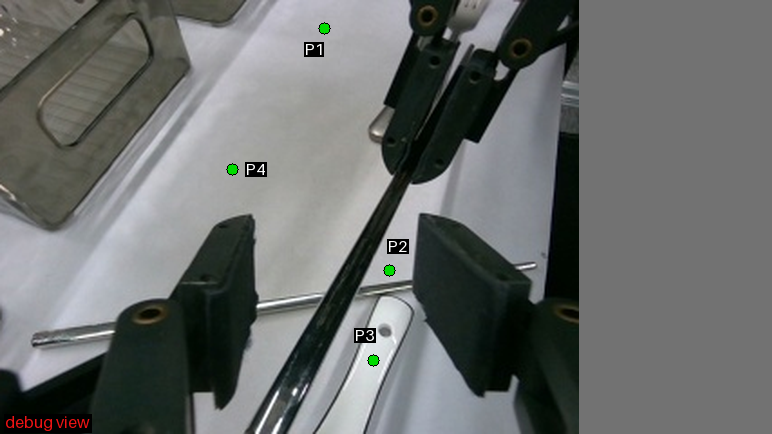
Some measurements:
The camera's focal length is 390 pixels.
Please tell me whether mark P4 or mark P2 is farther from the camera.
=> mark P4
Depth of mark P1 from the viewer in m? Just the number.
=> 0.297
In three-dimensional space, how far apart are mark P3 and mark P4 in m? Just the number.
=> 0.133
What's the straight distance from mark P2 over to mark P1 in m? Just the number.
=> 0.201
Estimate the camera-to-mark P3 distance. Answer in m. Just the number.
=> 0.161
